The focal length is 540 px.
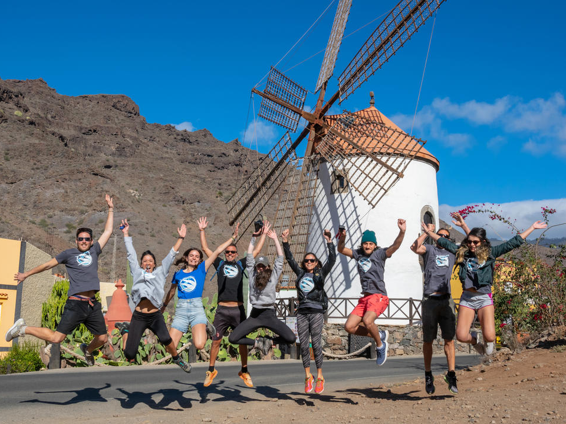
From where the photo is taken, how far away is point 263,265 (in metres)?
8.59

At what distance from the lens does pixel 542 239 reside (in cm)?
1203

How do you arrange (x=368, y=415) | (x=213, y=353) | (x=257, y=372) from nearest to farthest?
1. (x=368, y=415)
2. (x=213, y=353)
3. (x=257, y=372)

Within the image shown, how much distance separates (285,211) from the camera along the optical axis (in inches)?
1047

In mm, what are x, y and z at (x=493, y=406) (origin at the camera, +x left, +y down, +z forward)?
(-2523, 2339, 6527)

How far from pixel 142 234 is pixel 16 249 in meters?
45.3

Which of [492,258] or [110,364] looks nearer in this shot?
[492,258]

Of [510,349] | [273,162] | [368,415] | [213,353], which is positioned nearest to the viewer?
[368,415]

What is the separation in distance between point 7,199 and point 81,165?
15.0 m

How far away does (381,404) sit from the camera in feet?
25.3

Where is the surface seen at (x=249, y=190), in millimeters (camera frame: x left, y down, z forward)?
(1765, -1140, 28743)

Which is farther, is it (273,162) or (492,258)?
(273,162)

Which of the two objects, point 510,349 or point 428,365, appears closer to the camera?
point 428,365

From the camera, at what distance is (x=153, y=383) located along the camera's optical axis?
38.2 feet

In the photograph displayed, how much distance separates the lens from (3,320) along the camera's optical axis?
19191 mm

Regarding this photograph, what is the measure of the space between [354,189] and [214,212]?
56216mm

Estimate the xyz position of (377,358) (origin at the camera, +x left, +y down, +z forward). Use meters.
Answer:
(-1.40, 2.17, 8.01)

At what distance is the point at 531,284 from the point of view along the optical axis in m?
11.9

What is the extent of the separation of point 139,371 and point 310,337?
7901mm

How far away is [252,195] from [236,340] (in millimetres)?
20446

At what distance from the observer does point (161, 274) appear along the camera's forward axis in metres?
7.94

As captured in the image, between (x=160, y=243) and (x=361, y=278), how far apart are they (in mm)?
57694

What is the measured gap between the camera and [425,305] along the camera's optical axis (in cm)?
799
